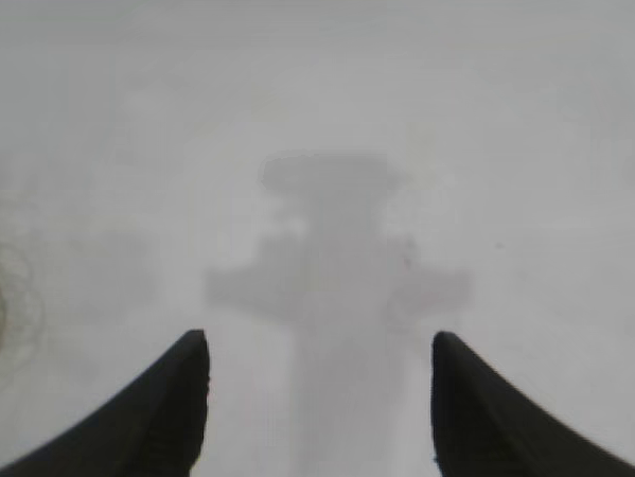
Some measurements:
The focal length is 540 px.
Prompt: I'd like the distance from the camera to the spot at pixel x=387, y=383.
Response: 37.6 centimetres

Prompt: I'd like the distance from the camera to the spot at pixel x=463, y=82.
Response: 36.8 centimetres

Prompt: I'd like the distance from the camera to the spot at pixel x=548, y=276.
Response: 37.2 centimetres

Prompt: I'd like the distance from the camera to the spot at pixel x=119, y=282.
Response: 37.7 centimetres

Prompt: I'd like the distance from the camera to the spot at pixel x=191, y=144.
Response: 37.2 centimetres

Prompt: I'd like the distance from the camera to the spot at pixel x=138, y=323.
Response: 37.8 centimetres

